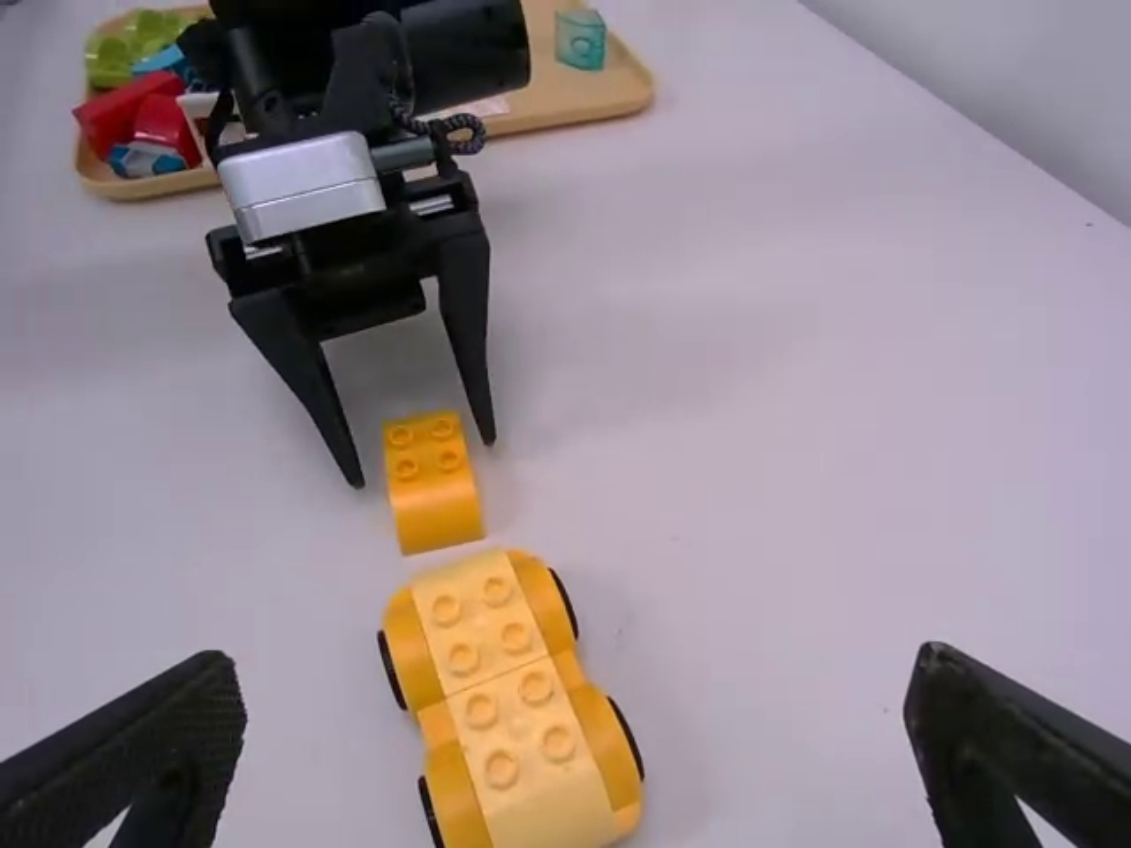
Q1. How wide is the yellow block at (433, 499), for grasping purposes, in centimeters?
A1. I'd say 3.0 centimeters.

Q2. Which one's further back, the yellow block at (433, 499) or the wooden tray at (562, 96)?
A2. Farther: the wooden tray

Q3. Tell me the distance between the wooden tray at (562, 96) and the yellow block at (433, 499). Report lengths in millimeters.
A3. Roughly 357 millimeters in a straight line.

